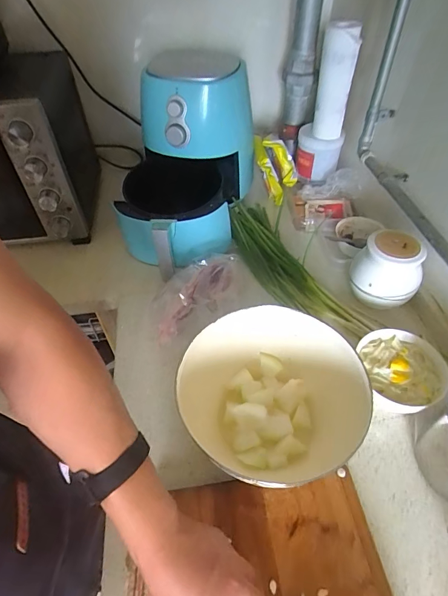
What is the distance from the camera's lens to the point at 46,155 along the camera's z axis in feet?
2.32

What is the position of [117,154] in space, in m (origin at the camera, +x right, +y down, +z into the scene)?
(-0.336, -0.452, 1.140)

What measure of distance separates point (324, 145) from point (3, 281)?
874mm

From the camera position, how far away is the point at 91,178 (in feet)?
3.72

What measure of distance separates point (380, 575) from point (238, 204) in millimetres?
784

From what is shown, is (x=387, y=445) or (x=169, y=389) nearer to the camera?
(x=387, y=445)

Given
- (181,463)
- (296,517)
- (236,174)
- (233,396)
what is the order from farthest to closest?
(236,174)
(233,396)
(181,463)
(296,517)

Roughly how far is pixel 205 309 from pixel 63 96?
746 millimetres

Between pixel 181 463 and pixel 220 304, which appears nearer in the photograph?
pixel 181 463

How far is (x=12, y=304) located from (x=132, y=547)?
0.26 m

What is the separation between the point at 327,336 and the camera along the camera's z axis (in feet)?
1.80

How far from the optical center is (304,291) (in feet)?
2.46

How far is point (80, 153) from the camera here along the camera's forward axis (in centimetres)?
109.5

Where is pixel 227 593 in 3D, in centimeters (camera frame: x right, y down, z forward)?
(0.4, 29.0, 35.6)

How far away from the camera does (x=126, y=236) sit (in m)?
0.80

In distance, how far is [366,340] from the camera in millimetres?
610

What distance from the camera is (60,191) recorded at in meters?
0.76

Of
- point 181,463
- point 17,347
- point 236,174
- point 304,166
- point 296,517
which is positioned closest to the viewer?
point 17,347

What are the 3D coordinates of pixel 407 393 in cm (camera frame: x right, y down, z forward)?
(27.7, 14.4, 54.9)

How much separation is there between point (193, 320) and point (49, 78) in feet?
2.58

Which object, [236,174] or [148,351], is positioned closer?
[148,351]

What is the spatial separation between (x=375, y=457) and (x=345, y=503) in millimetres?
97

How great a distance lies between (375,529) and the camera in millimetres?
481
